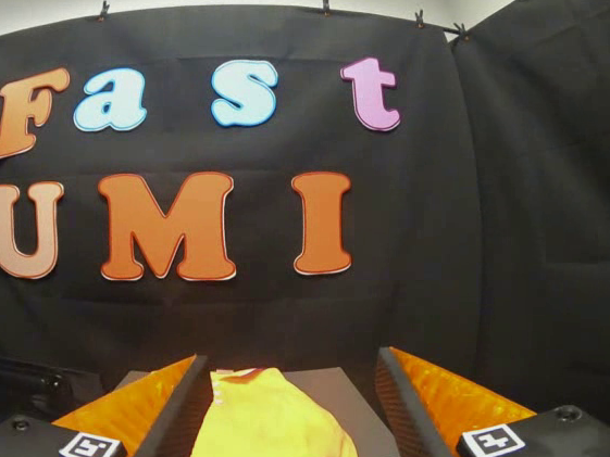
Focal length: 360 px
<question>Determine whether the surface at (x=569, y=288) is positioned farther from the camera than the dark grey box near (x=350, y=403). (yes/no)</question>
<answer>yes</answer>
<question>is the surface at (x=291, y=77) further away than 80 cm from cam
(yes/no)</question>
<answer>yes</answer>
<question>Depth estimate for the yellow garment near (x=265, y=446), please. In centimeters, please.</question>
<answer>36.9 cm</answer>
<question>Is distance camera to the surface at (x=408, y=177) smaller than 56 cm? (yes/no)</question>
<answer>no</answer>
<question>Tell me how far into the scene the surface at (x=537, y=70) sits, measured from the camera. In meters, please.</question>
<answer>1.009 m</answer>
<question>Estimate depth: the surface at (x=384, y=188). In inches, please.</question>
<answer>46.7 in</answer>
